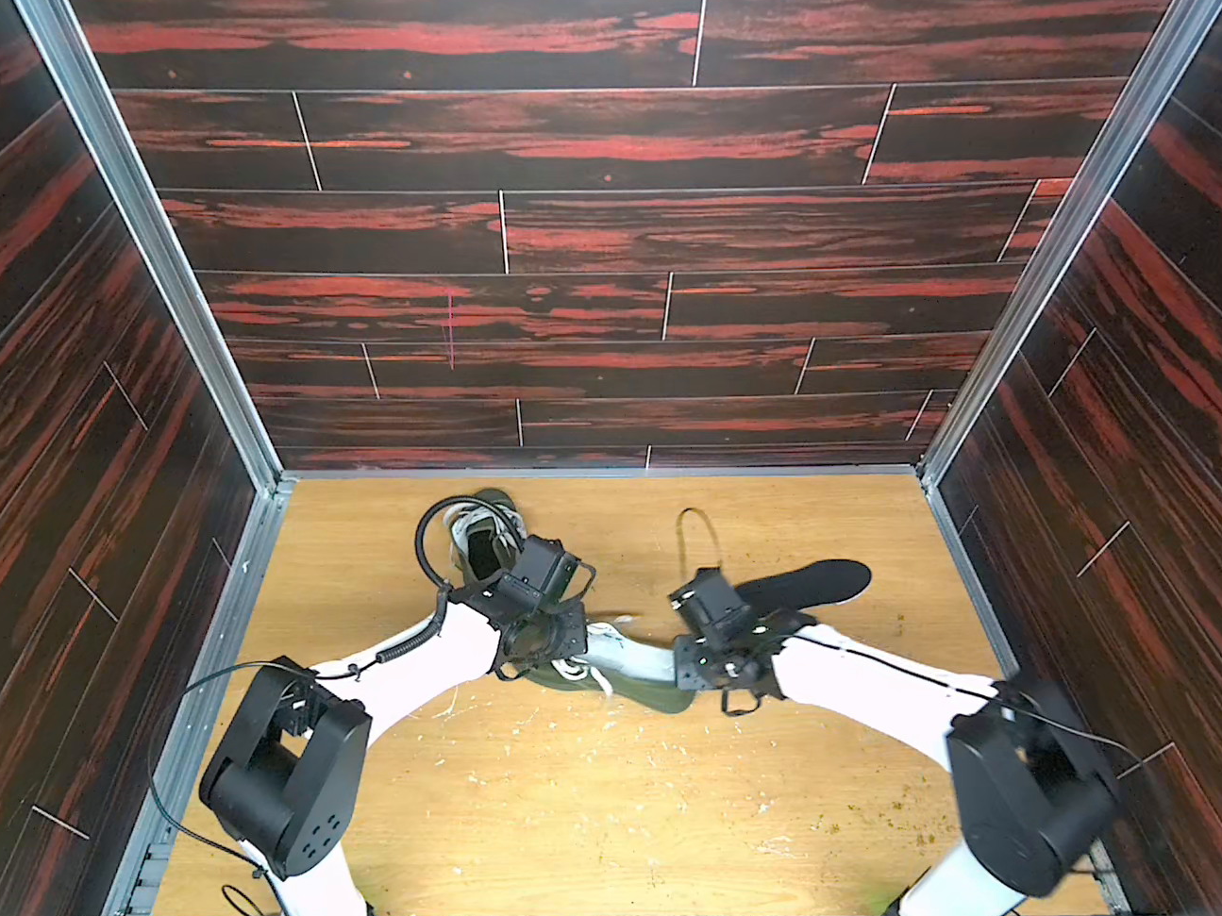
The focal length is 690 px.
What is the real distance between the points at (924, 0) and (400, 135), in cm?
58.1
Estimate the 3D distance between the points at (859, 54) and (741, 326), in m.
0.35
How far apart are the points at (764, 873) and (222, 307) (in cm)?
104.5
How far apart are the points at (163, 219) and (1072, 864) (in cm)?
115.6
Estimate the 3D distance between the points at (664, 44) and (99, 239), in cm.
69.2
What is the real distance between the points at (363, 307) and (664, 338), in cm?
44.0
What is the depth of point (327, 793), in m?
0.46
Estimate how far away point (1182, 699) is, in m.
0.75
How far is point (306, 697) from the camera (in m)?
0.51
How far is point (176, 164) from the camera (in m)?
0.84
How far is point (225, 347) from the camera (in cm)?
105.7
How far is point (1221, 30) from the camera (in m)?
0.72
